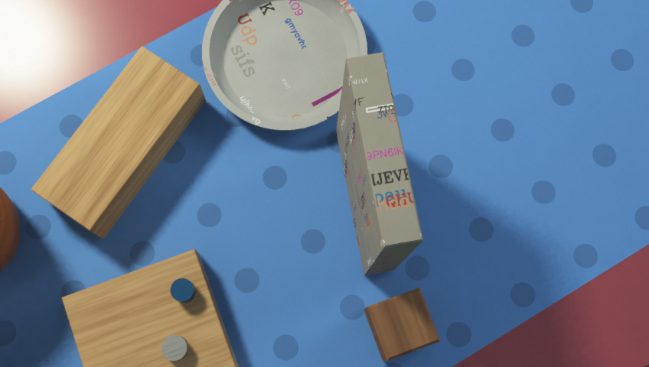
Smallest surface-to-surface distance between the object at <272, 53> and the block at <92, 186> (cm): 0.6 centimeters
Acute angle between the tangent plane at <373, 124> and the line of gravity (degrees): 90°
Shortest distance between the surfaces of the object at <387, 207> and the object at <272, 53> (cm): 0.6 centimeters
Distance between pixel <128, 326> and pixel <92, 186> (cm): 8.3 centimeters
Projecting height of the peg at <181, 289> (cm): 1.1 centimeters
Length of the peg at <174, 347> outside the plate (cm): 0.9 centimeters
